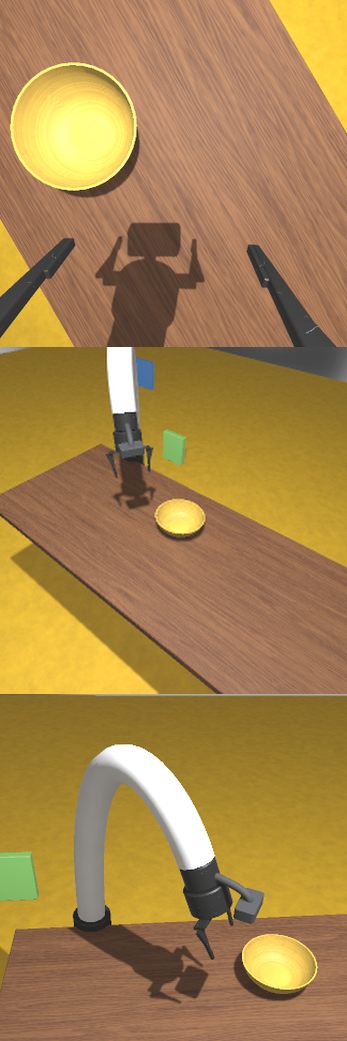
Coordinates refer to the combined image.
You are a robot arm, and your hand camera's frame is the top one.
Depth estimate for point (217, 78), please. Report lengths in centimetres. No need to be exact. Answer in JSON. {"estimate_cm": 26}
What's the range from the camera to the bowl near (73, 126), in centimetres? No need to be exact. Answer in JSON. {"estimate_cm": 26}
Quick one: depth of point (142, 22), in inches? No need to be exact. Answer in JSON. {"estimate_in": 10}
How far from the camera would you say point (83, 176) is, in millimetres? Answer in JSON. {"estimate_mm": 244}
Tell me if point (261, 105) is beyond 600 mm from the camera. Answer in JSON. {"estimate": false}
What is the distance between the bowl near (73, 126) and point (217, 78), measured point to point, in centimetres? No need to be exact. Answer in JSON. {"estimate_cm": 23}
